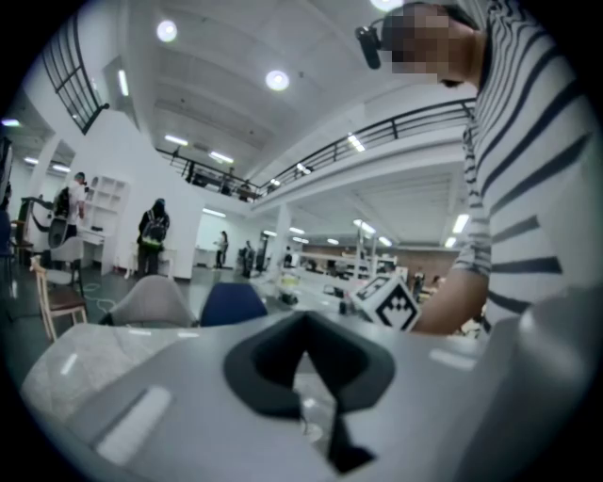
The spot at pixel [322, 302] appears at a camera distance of 280.8 cm.
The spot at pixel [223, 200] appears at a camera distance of 453.6 cm.
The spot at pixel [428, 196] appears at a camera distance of 218.3 cm.
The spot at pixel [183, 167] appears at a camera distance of 380.9 cm.
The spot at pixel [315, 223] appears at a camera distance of 539.1 cm.
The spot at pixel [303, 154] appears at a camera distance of 603.6 cm.
